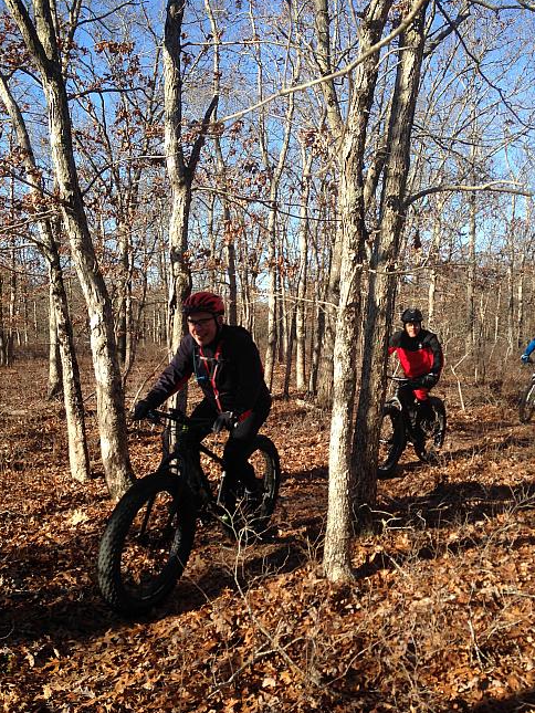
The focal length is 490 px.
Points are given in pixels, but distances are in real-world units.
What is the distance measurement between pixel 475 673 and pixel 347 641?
852mm

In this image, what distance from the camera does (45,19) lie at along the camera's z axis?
5.42 metres

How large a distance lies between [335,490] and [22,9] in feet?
19.0

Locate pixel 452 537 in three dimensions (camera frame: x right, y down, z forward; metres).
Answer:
(1.86, 1.82, 4.96)

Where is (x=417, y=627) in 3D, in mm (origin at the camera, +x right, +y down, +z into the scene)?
(1088, 1967, 3597)

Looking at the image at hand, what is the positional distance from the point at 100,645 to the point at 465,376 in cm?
1699

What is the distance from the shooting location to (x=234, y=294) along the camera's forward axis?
52.7 feet

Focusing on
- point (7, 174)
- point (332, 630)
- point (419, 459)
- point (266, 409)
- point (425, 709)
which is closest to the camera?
point (425, 709)

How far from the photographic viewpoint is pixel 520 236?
30.4 metres

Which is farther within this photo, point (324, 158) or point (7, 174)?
point (324, 158)

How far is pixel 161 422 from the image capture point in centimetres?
421

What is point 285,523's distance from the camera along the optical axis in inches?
213

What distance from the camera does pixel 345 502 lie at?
13.2ft

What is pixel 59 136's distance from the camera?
5.54m

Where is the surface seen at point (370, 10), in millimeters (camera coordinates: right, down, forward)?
(766, -2565, 3642)

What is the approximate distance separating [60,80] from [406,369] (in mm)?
5626

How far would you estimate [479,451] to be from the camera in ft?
25.4

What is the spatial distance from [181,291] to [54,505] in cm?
322

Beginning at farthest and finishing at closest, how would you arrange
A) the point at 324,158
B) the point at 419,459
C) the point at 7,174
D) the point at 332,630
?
the point at 324,158 > the point at 419,459 > the point at 7,174 > the point at 332,630

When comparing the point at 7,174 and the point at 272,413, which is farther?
the point at 272,413

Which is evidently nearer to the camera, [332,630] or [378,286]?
[332,630]

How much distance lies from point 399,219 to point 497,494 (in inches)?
144

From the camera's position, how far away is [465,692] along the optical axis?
3.15 meters
